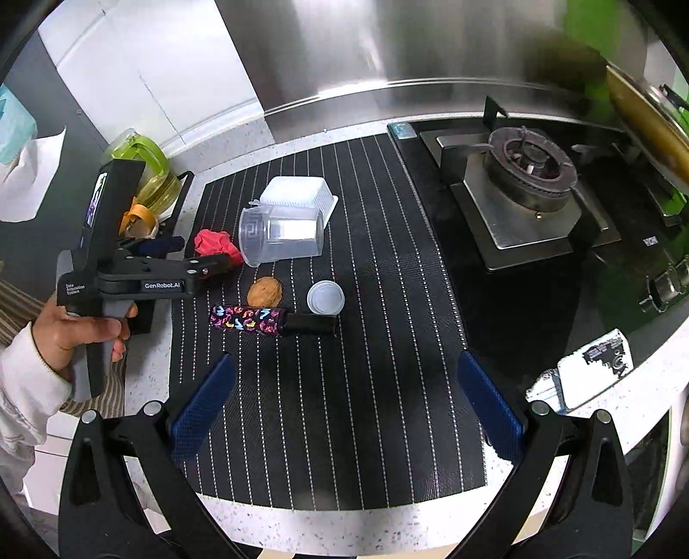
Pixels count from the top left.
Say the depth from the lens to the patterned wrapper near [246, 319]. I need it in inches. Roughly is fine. Around 9 in.
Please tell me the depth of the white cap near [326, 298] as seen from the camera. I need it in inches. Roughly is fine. Around 9 in.
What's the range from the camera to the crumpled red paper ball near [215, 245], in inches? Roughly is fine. Around 10 in.
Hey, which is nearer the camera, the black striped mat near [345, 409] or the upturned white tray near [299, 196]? The black striped mat.
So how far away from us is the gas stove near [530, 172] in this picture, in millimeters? Around 220 mm.
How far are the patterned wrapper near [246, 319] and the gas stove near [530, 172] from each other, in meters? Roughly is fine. Around 0.33 m.
